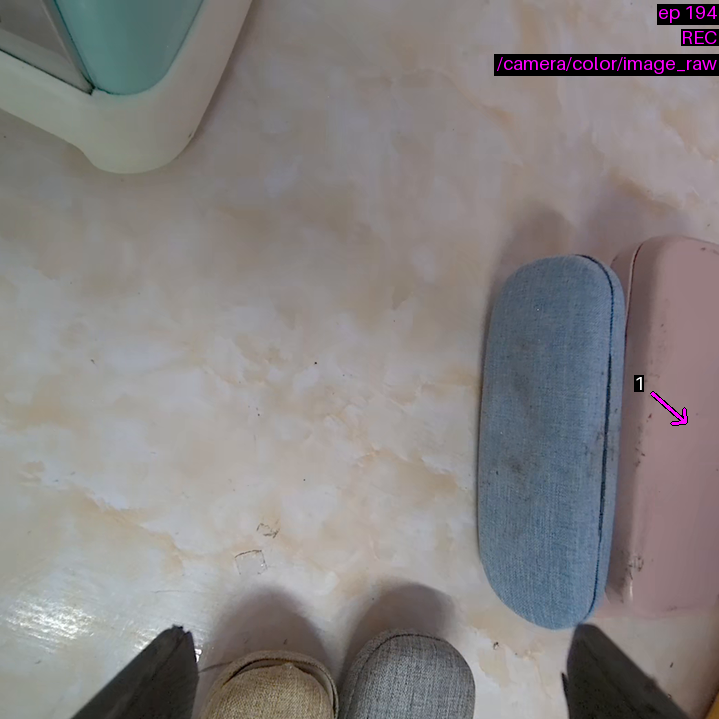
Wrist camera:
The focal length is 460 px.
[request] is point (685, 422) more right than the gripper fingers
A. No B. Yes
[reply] B.
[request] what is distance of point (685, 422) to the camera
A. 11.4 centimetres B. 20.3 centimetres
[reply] B.
